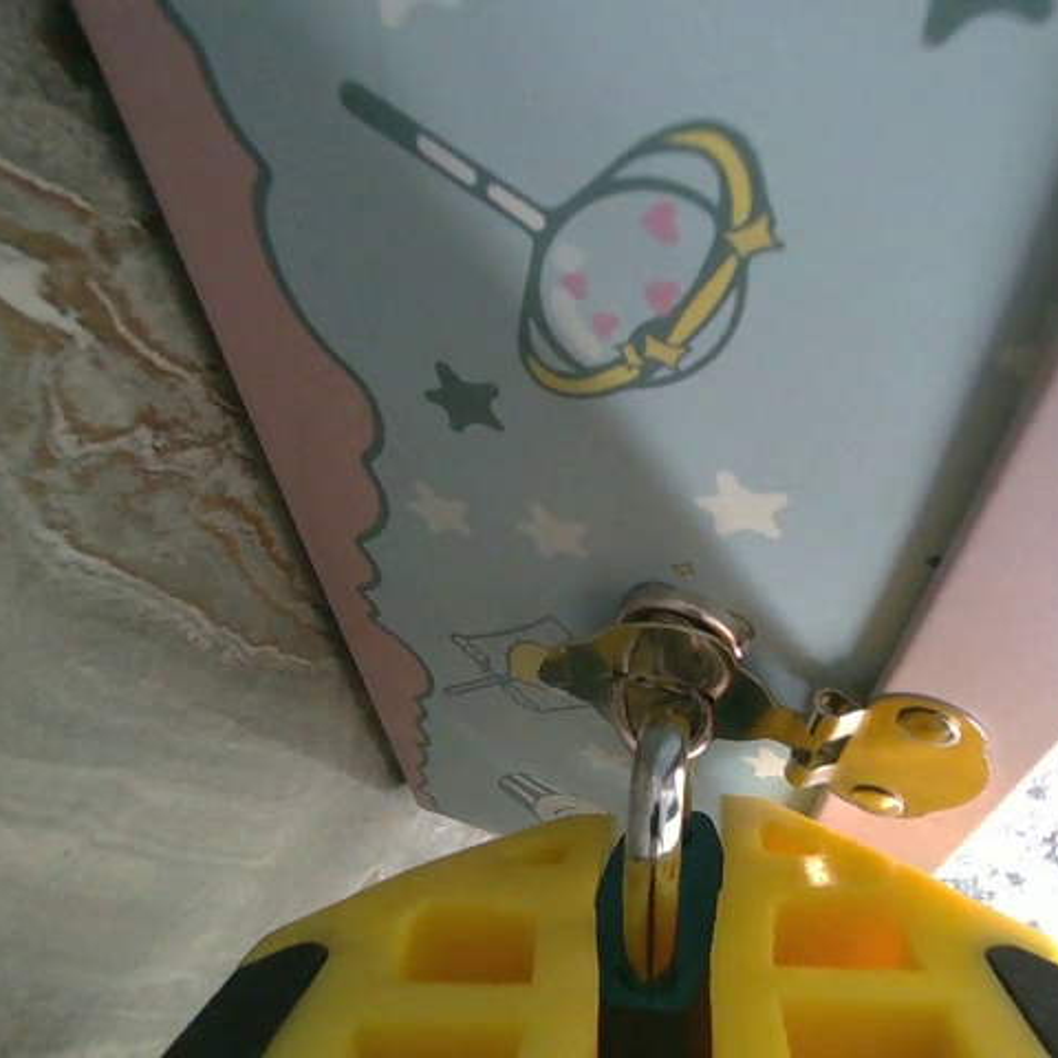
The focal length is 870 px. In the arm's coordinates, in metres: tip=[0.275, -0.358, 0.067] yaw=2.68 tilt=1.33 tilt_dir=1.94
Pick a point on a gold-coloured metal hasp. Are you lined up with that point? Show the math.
Gold-coloured metal hasp: at (684, 640)
Where the gripper would land if it went straight down: (237, 700)
Offset right in the image: about 0.017 m
Offset up in the image: about 0.023 m
Image right, in the arm's axes = (cos(yaw), sin(yaw)) = (cos(2.68), sin(2.68)) = (-0.895, 0.445)
Image up, in the arm's axes = (-sin(yaw), cos(yaw)) = (-0.445, -0.895)
Move = offset right * image right + offset up * image up = 0.017 * (-0.895, 0.445) + 0.023 * (-0.445, -0.895) = (-0.025, -0.013) m
New position = tip + move = (0.275, -0.358) + (-0.025, -0.013) = (0.250, -0.371) m
Distance to move = sqrt((-0.025)^2 + (-0.013)^2) = 0.028 m
Lined up (within 0.02 m)? 0.028 >= 0.02, so no
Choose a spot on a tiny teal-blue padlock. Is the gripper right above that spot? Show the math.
Tiny teal-blue padlock: at (633, 953)
Where the gripper would land if it went straight down: (237, 700)
Offset right in the image: about -0.008 m (measured in the arm's xy plane; from this camera angle, the point appears right of the landing spot)
Offset up in the image: about 0.024 m (measured in the arm's xy plane; from this camera angle, the point appears below the landing spot)
Image right, in the arm's axes = (cos(yaw), sin(yaw)) = (cos(2.68), sin(2.68)) = (-0.895, 0.445)
Image up, in the arm's axes = (-sin(yaw), cos(yaw)) = (-0.445, -0.895)
Move = offset right * image right + offset up * image up = -0.008 * (-0.895, 0.445) + 0.024 * (-0.445, -0.895) = (-0.004, -0.025) m
New position = tip + move = (0.275, -0.358) + (-0.004, -0.025) = (0.271, -0.383) m
Distance to move = sqrt((-0.004)^2 + (-0.025)^2) = 0.025 m
Lined up (within 0.02 m)? 0.025 >= 0.02, so no
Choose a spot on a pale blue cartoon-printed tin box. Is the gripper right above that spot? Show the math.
Pale blue cartoon-printed tin box: at (805, 287)
Where the gripper would land if it went straight down: (237, 700)
Offset right in the image: about 0.033 m
Offset up in the image: about 0.055 m
Image right, in the arm's axes = (cos(yaw), sin(yaw)) = (cos(2.68), sin(2.68)) = (-0.895, 0.445)
Image up, in the arm's axes = (-sin(yaw), cos(yaw)) = (-0.445, -0.895)
Move = offset right * image right + offset up * image up = 0.033 * (-0.895, 0.445) + 0.055 * (-0.445, -0.895) = (-0.054, -0.035) m
New position = tip + move = (0.275, -0.358) + (-0.054, -0.035) = (0.221, -0.393) m
Distance to move = sqrt((-0.054)^2 + (-0.035)^2) = 0.064 m
Lined up (within 0.02 m)? 0.064 >= 0.02, so no
